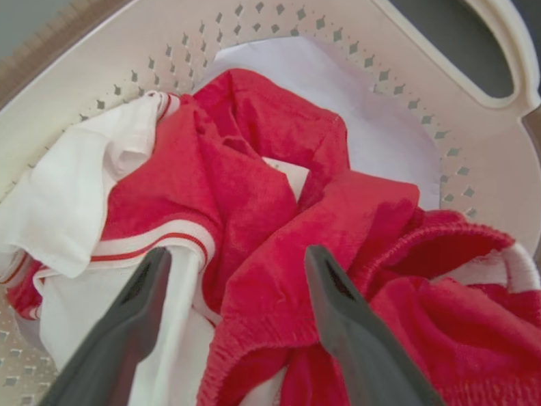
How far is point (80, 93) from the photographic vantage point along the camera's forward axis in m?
0.18

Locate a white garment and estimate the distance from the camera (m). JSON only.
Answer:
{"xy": [67, 193], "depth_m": 0.164}

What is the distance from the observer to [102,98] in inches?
7.72

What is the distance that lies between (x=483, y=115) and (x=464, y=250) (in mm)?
88

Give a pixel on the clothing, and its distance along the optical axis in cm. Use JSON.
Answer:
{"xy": [238, 193], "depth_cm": 17.5}

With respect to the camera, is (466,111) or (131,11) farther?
(466,111)

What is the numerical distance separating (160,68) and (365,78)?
5.24 inches

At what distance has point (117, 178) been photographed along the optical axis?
0.18 metres

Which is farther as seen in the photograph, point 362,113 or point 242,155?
point 362,113

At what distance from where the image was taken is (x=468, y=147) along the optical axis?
206mm

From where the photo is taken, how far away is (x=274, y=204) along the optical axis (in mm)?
173

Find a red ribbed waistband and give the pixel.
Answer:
(259, 331)

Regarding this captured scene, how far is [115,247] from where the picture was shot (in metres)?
0.16

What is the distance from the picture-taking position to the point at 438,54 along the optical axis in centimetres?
19.2

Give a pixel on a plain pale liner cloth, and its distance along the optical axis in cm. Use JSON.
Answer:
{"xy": [380, 125], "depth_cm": 24.3}

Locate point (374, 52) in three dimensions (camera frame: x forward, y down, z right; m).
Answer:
(0.213, -0.090, 0.061)

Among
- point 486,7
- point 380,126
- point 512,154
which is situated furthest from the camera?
point 380,126

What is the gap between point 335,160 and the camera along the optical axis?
202 millimetres

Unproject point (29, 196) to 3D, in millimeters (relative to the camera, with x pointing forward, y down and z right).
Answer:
(161, -4, -126)

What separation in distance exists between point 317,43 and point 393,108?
0.07 m

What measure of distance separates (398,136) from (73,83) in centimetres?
20.4
